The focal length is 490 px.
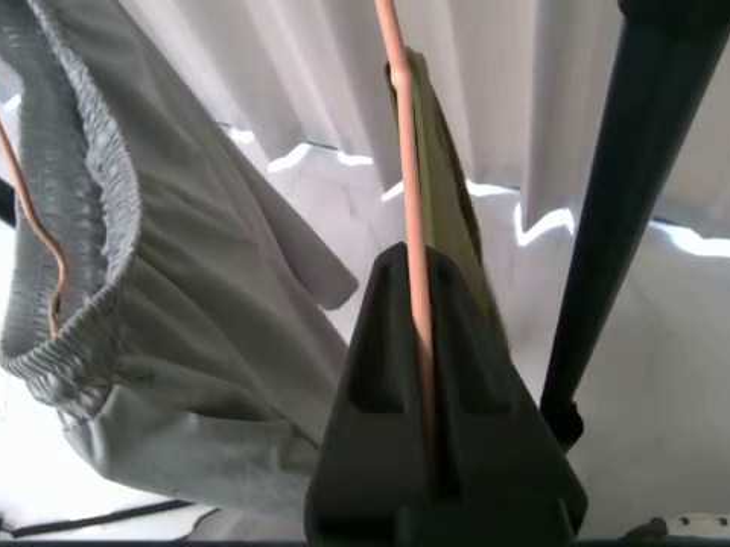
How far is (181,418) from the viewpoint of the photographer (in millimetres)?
265

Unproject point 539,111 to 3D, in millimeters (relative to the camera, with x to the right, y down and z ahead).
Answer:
(338, -313, 941)

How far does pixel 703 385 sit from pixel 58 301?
1.163 meters

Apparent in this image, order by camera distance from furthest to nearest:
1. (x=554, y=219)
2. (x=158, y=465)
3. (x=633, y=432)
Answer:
1. (x=554, y=219)
2. (x=633, y=432)
3. (x=158, y=465)

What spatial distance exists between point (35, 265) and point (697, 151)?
1106mm

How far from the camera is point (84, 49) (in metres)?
0.313

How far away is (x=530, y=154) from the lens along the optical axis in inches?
40.59

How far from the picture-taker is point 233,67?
4.280 feet

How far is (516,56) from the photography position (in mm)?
940

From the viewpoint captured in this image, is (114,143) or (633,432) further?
(633,432)

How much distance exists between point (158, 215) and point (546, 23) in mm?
750

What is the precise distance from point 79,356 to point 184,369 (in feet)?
0.230

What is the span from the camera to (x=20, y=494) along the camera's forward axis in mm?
1254

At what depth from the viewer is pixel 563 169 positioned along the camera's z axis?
3.566ft

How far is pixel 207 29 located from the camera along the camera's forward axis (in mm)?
1204

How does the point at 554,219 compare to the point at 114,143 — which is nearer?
the point at 114,143

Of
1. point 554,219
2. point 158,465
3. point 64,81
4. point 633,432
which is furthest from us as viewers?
point 554,219

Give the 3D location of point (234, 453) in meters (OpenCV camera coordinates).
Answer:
(-0.078, 0.109, 0.296)

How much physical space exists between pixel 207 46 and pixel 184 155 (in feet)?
3.222

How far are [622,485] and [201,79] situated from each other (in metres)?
1.559

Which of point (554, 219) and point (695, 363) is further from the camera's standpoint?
point (554, 219)

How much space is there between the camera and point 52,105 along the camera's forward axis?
0.308 meters

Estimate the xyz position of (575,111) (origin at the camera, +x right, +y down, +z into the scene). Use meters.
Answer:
(0.418, -0.321, 0.961)
